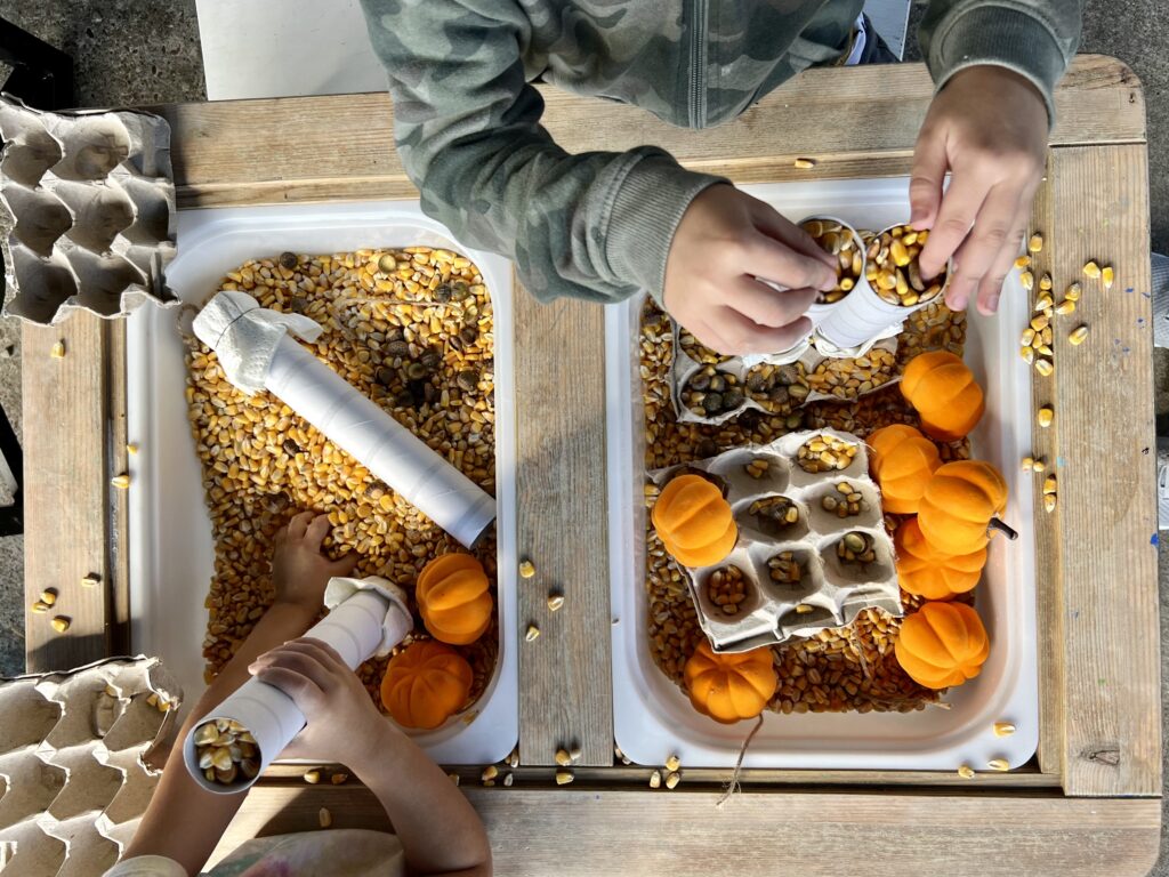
Query: how wide would u say the white plastic bin at (999, 590) is
Result: approximately 28.9 centimetres
Query: The weathered wood plank at (582, 126), length end to end?
Result: approximately 65.6 centimetres
Query: the torn egg carton piece at (793, 541) broader than 8 centimetres
(yes/no)
Result: yes
Query: How long is the rolled paper tube at (339, 411) in actual size?
Result: approximately 25.0 centimetres
Query: 5 centimetres: is the rolled paper tube at (339, 411) wider than that? (yes/no)
Result: no
